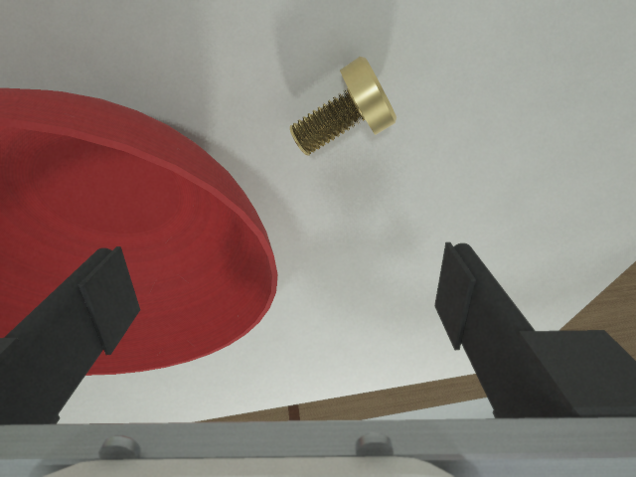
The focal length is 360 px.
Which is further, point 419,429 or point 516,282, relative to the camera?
point 516,282

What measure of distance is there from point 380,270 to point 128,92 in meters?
0.251

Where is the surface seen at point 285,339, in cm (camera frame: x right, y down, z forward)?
(-3.8, 11.9, 42.6)

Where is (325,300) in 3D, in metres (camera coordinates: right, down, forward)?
(0.008, 0.064, 0.375)

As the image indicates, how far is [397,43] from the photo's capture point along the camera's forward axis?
0.626ft

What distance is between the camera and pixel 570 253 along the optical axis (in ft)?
1.272

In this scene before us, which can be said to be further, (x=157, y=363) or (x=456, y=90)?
(x=157, y=363)

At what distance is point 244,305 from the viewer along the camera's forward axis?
9.28 inches

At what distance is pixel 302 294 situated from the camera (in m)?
0.359

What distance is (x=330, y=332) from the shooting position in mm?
432

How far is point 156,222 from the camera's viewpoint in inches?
9.87

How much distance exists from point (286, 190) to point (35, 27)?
151 millimetres

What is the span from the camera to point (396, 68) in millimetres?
201

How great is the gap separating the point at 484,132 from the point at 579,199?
143 millimetres

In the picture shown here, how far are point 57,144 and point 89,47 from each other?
5.9 centimetres

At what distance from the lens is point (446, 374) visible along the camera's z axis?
62.8cm

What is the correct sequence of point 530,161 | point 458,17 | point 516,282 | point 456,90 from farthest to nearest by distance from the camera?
point 516,282
point 530,161
point 456,90
point 458,17
